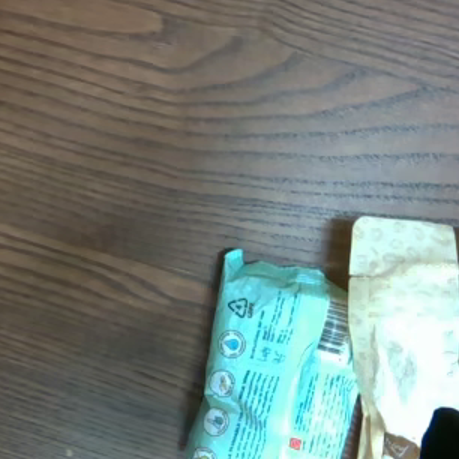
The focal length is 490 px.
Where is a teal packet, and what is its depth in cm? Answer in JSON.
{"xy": [272, 425], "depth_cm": 22.6}
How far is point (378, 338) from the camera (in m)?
0.225
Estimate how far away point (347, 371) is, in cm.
22.7
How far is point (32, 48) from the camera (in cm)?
24.8
